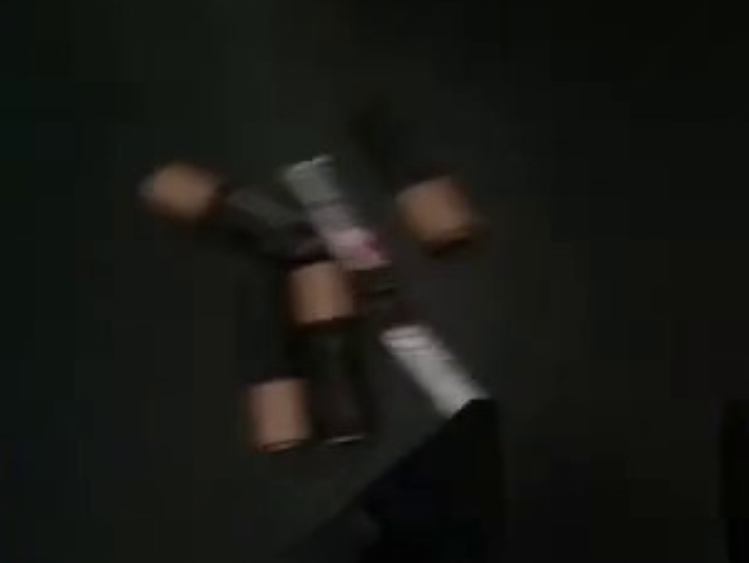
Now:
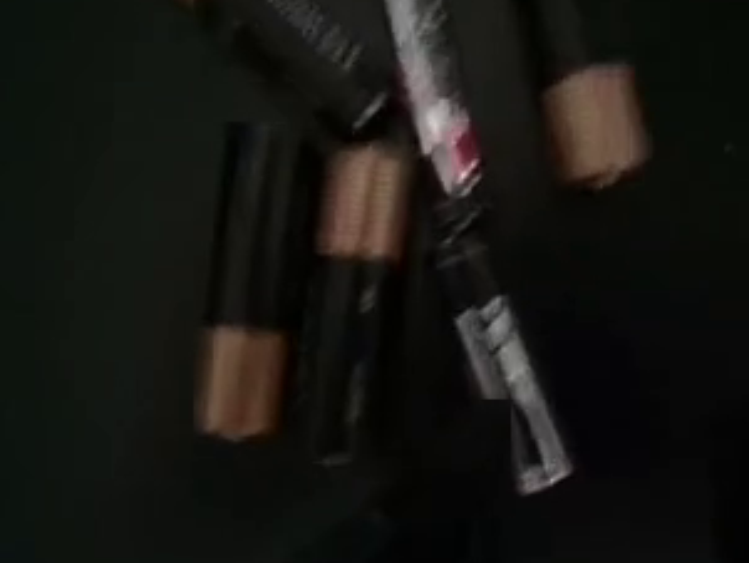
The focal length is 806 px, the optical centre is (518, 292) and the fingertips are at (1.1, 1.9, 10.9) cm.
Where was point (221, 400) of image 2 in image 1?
[268, 425]
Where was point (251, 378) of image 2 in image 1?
[283, 407]
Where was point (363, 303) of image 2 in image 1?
[332, 347]
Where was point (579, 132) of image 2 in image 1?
[425, 217]
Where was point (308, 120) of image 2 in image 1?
[273, 262]
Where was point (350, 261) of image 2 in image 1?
[319, 325]
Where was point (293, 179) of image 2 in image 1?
[276, 296]
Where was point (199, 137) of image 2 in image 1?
[217, 296]
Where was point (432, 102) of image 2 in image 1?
[346, 230]
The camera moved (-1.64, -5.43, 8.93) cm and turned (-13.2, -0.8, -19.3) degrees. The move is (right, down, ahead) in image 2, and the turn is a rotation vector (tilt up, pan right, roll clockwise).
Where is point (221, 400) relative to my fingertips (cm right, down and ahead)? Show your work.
In image 1: (268, 425)
Lens distortion: small
With the camera's turn undone = (268, 425) rotated by (13.2, 0.8, 19.3) degrees = (281, 154)
Shift in y = 154 - 400 = -246 px
Pixels from centre = 154 - 292 = -138 px
Depth = (focal length * move down - pixels from centre * move ahead) / shift = (806 * (-5.43) - (-138) * 8.93) / (-246) = (-4376.58 - (-1232.34)) / (-246) = -3144.24 / (-246) = 12.8 cm
Right of the camera = (x - centre x) * depth / focal length = (221 - 518) * 12.8 / 806 = -4.7 cm
Down from the camera = (y - centre y) * depth / focal length = (400 - 292) * 12.8 / 806 = 1.7 cm
From the fingertips = (right, down, depth) - fingertips = (-4.7, 1.7, 12.8) - (1.1, 1.9, 10.9) = (-5.8, -0.2, 1.9) cm
Between the fingers? no
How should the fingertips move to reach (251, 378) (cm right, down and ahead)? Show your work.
In image 1: (283, 407)
Lens distortion: small
With the camera's turn undone = (283, 407) rotated by (13.2, 0.8, 19.3) degrees = (300, 141)
Shift in y = 141 - 378 = -237 px
Pixels from centre = 141 - 292 = -151 px
Depth = (focal length * move down - pixels from centre * move ahead) / shift = (806 * (-5.43) - (-151) * 8.93) / (-237) = (-4376.58 - (-1348.43)) / (-237) = -3028.15 / (-237) = 12.8 cm
Right of the camera = (x - centre x) * depth / focal length = (251 - 518) * 12.8 / 806 = -4.2 cm
Down from the camera = (y - centre y) * depth / focal length = (378 - 292) * 12.8 / 806 = 1.4 cm
From the fingertips = (right, down, depth) - fingertips = (-4.2, 1.4, 12.8) - (1.1, 1.9, 10.9) = (-5.3, -0.5, 1.9) cm
Between the fingers? no
